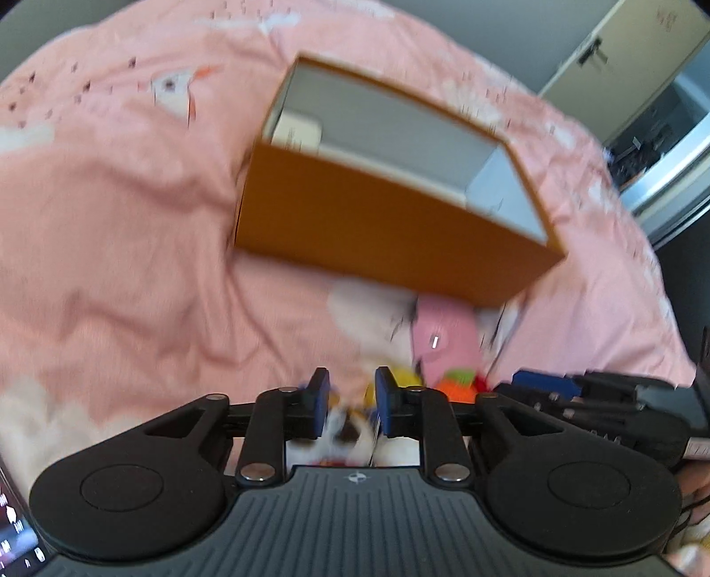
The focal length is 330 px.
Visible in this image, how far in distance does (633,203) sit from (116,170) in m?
3.803

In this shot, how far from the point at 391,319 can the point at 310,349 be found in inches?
3.34

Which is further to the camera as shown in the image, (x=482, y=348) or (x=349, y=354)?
(x=482, y=348)

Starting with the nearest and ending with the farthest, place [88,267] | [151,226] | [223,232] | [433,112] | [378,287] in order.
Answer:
[88,267] < [151,226] < [223,232] < [378,287] < [433,112]

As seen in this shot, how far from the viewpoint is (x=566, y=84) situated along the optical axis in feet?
4.924

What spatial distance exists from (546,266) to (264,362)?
27.3 centimetres

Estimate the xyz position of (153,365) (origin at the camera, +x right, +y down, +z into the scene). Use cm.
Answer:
(-12.0, 4.0, 16.7)

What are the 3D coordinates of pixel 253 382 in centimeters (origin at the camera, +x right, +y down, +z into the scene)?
(-7.7, 6.3, 23.2)

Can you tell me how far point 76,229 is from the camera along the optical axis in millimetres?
141

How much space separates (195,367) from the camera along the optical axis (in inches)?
8.24

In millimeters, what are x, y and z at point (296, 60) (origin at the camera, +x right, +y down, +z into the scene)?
(-65, -255, 284)

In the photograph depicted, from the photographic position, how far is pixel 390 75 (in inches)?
17.02

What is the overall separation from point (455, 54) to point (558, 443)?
113.1 centimetres

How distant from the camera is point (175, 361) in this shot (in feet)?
0.623

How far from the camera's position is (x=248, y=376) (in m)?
0.232

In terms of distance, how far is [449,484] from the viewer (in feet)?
0.182

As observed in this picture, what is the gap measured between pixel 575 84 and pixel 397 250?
230.7 centimetres

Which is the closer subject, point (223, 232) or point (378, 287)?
point (223, 232)

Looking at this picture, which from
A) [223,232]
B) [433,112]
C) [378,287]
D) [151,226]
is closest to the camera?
[151,226]

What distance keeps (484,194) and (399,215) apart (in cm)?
25.6

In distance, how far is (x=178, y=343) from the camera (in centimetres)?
19.3

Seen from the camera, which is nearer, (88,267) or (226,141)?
(88,267)

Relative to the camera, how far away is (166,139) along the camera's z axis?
22.2cm
